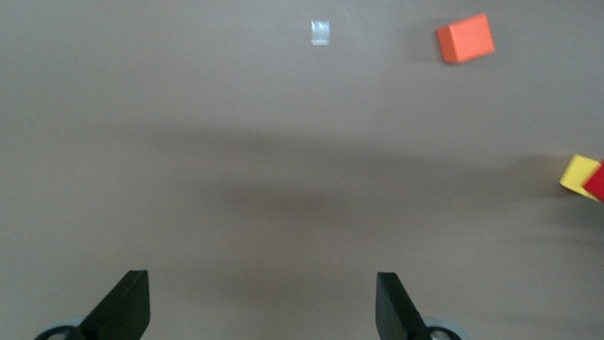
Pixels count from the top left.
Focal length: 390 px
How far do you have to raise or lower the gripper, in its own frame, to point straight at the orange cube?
up 15.4 cm
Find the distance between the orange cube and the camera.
~49.4 cm
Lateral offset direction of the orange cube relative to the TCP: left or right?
right
